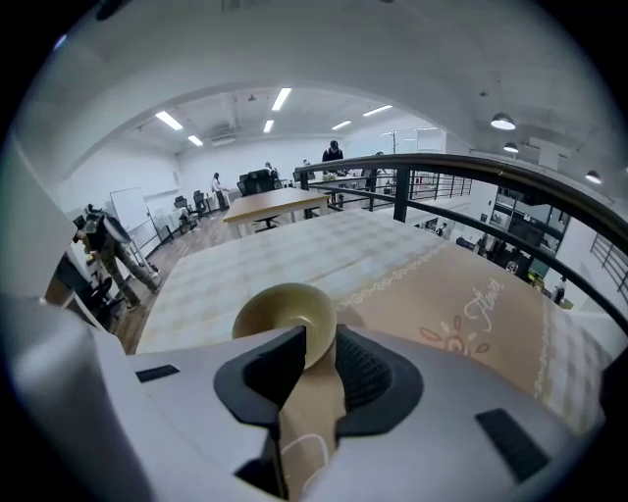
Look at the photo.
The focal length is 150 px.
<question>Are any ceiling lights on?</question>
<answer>Yes, several ceiling lights are on.</answer>
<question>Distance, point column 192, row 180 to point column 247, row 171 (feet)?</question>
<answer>7.0</answer>
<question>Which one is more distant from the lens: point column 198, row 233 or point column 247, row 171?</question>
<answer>point column 247, row 171</answer>
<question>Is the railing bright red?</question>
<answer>No, the railing is dark.</answer>
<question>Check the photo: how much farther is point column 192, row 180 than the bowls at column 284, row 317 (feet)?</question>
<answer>12.9</answer>
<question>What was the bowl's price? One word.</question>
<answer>Unknown</answer>
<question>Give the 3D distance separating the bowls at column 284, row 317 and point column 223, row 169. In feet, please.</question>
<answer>20.4</answer>
